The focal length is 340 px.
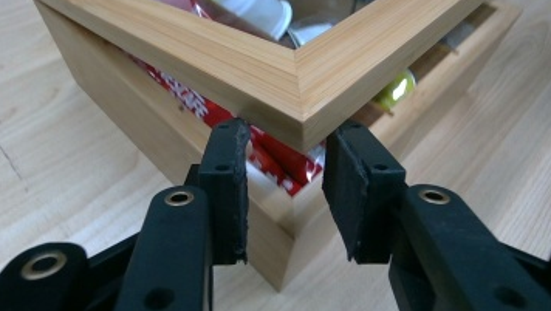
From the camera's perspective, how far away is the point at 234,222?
81 mm

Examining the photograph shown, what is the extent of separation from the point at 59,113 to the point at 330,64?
0.22 m

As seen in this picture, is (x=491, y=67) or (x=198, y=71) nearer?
(x=198, y=71)

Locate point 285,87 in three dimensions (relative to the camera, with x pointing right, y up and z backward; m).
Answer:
(0.003, 0.021, -0.103)

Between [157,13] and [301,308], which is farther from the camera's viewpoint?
[301,308]

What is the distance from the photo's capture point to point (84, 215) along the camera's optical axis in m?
0.20

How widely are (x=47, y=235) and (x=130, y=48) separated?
0.12 m

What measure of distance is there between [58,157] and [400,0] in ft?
0.74

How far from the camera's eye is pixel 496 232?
211 mm

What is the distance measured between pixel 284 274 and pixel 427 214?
0.331 feet

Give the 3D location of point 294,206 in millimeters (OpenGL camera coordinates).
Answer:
(7, -19, -129)

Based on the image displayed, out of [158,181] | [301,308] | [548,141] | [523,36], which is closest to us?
[301,308]

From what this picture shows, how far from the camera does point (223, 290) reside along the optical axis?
0.586ft

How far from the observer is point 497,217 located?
21.7 centimetres

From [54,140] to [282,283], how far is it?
0.18 metres

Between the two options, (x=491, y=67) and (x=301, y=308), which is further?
(x=491, y=67)

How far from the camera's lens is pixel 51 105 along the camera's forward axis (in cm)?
24.7

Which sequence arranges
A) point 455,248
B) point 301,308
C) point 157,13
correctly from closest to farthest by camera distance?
point 455,248, point 157,13, point 301,308

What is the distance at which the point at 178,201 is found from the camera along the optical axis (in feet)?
0.24

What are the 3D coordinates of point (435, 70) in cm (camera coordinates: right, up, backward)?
(8.6, 4.6, -18.3)

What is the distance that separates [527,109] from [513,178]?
0.266 feet

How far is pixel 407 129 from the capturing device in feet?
0.55

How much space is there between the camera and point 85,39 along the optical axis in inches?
7.28
